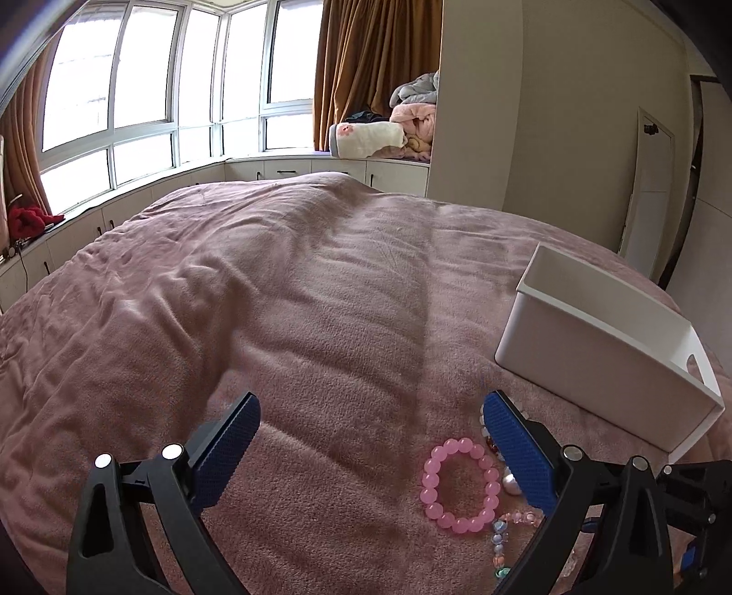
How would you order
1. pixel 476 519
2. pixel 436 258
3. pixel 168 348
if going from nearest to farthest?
pixel 476 519 < pixel 168 348 < pixel 436 258

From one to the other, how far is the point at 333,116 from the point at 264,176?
691 millimetres

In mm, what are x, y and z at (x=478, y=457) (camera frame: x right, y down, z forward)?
(86, 111, 189)

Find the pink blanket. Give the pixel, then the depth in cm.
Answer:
[275, 298], 29.9 cm

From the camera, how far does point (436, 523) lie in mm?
147

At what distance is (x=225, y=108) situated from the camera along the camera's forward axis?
188.9 centimetres

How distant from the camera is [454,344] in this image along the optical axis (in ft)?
0.922

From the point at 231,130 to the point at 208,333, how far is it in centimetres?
278.4

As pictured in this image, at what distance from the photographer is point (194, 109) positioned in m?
1.665

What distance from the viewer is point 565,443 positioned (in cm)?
19.3

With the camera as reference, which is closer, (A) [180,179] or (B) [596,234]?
(B) [596,234]

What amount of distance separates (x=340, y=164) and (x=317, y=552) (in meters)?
1.774

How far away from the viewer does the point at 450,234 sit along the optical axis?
55.3 centimetres

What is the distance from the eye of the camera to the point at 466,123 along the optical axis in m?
0.993

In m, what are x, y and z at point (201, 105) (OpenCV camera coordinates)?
(-1.573, -1.980, 1.725)

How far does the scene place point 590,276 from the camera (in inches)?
11.36

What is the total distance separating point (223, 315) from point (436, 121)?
1.244m

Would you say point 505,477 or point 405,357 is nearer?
point 505,477
